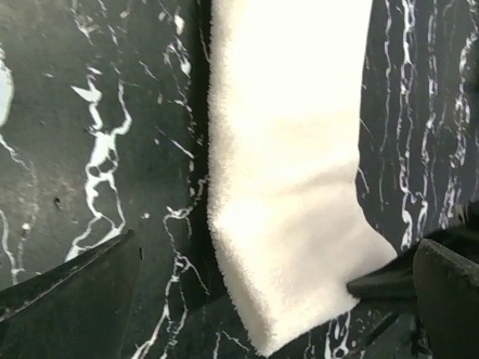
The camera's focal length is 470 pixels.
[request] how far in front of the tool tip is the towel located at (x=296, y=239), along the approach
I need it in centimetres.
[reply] 8.6 centimeters more.
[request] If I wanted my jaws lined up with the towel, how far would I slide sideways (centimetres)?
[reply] It's 1.2 centimeters to the right.
